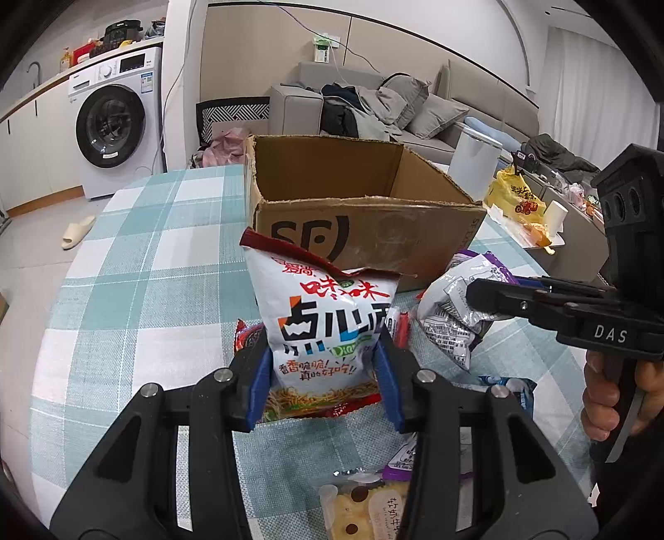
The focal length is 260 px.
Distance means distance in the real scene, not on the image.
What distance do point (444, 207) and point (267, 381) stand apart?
0.723 feet

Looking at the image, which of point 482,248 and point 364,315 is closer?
point 364,315

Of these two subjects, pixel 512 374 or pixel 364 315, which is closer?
pixel 364 315

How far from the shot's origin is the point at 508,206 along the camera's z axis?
846 mm

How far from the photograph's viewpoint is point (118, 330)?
0.662 ft

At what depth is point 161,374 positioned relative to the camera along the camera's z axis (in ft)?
0.60

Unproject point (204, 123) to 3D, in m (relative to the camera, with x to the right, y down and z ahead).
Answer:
(-1.102, -1.262, 1.919)

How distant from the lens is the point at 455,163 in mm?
832

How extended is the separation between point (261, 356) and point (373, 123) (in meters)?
1.51

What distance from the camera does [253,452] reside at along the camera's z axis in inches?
6.01

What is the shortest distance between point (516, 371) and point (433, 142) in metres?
2.07

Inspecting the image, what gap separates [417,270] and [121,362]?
0.34 m

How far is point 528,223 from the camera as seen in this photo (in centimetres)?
82.9

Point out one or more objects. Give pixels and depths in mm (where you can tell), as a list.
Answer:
- yellow bag (515, 195): 851 mm
- open cardboard box (365, 241): 228 mm
- white noodle snack bag (327, 324): 102 mm
- pale biscuit packet (361, 506)

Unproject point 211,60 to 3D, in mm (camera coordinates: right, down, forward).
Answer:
(-1039, -1849, 1634)

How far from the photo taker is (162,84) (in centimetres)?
102.9

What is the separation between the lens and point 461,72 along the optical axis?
6.511 ft

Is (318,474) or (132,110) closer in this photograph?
(318,474)
